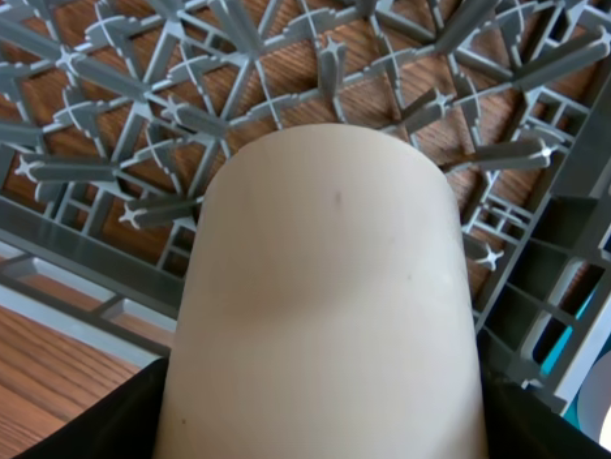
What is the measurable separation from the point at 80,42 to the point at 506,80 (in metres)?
0.267

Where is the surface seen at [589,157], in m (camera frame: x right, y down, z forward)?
(0.162, -0.041, 0.233)

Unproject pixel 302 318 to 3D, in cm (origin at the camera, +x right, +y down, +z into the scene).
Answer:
(0.0, 1.5, 7.0)

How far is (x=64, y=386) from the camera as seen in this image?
310 millimetres

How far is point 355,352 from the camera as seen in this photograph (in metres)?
0.068

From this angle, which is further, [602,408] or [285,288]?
[602,408]

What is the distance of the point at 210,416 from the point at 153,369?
2.4cm

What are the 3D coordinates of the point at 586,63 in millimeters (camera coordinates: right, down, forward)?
(129, -76, 187)

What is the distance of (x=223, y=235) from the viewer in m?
0.086

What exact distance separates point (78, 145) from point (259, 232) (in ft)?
0.814

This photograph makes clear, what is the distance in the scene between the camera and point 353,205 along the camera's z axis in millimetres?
80

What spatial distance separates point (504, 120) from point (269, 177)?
0.234m

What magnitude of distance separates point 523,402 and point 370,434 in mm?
30

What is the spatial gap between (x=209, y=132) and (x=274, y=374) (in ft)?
0.683

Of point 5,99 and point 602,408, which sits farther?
point 5,99

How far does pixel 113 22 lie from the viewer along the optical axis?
249 mm

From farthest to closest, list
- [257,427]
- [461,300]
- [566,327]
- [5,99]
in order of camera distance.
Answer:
[5,99] → [566,327] → [461,300] → [257,427]

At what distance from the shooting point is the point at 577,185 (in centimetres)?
23.2

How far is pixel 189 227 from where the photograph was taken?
0.273 m

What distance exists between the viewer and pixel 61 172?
8.58 inches

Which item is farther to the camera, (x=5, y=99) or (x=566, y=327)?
(x=5, y=99)

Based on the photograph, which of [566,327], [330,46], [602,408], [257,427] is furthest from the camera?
[602,408]

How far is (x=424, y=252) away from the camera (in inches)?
3.21
